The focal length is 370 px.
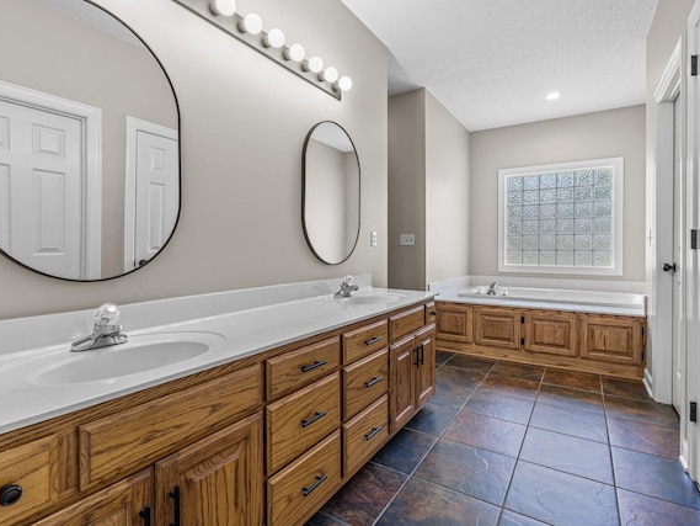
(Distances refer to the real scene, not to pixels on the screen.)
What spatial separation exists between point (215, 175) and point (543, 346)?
3.06 meters

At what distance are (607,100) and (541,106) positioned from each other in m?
0.61

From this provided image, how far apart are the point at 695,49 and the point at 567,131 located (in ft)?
9.62

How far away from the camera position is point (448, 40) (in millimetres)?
2768

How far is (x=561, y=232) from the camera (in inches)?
173

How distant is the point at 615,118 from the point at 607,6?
207 cm

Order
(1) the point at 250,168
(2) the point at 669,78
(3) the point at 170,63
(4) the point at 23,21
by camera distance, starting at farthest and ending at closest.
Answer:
(2) the point at 669,78 → (1) the point at 250,168 → (3) the point at 170,63 → (4) the point at 23,21

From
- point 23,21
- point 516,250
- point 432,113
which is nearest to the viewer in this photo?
point 23,21

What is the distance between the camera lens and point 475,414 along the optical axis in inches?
92.2

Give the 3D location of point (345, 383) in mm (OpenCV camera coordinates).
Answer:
(-19, 492, 1520)

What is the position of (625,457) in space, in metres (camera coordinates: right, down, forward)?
(1.39, 0.98, 1.85)

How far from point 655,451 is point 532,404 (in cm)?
69

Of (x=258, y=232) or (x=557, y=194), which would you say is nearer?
(x=258, y=232)

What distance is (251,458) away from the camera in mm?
1109

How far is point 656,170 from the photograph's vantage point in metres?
2.45

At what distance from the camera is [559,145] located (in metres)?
4.33

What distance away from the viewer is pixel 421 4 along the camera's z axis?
93.9 inches

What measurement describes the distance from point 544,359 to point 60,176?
3572mm

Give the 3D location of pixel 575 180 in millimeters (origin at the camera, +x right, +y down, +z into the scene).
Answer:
(2623, -959, 4292)

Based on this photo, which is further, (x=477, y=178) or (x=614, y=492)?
(x=477, y=178)

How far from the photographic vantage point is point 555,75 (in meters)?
3.29

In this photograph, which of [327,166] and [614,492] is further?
[327,166]

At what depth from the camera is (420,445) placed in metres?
2.00
